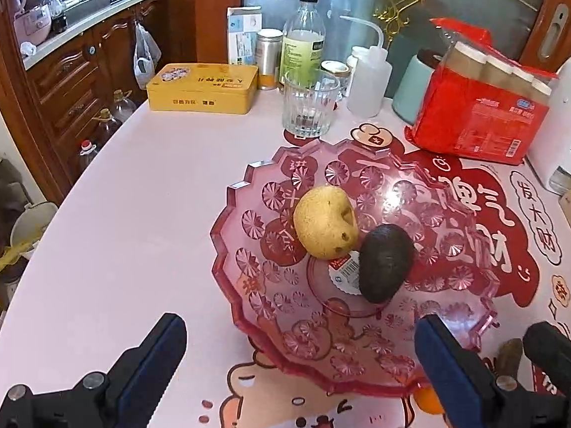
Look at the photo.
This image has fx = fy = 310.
The pale fruit at x=324, y=221 width?
=> ~2.4in
How long is the dark avocado at x=388, y=250, measured along its longest visible side?
=> ~3.0in
The dark avocado at x=388, y=250 — depth?
=> ~11.1in
